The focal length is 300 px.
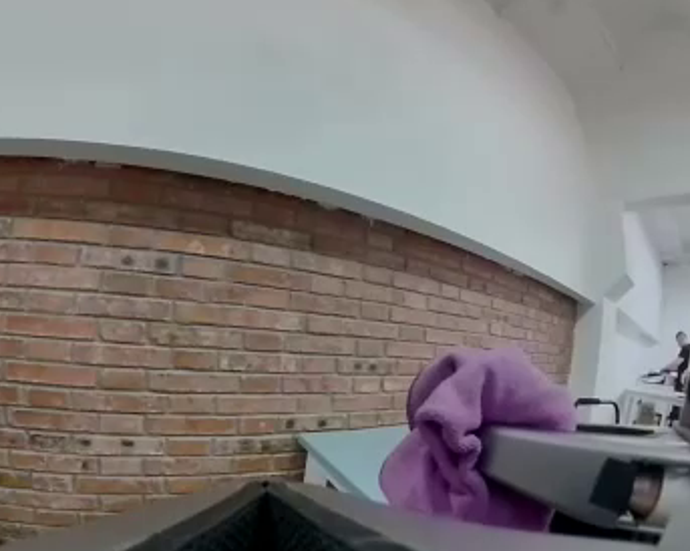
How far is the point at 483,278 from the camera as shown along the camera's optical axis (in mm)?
1353

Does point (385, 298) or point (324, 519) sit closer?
point (324, 519)

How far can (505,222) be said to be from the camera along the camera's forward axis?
1229 mm

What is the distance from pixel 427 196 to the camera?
0.96 m

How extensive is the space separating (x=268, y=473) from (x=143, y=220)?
30.35 inches

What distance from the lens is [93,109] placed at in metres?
0.47

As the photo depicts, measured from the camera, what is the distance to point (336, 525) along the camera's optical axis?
6.5 centimetres

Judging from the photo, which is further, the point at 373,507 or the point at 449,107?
the point at 449,107

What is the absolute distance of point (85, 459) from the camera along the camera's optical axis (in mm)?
458

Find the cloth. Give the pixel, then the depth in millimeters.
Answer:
(457,423), 128 millimeters

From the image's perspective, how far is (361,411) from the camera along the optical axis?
0.92m

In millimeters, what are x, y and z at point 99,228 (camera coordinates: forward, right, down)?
(566, -552, -140)

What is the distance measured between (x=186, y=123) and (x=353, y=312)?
26.43 inches

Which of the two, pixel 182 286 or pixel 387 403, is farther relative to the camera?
pixel 387 403

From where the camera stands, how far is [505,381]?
146 mm

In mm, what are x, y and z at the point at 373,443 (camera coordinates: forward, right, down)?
(810, 102, 478)

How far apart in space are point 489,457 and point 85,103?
0.81 m

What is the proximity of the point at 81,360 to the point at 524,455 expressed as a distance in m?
0.78
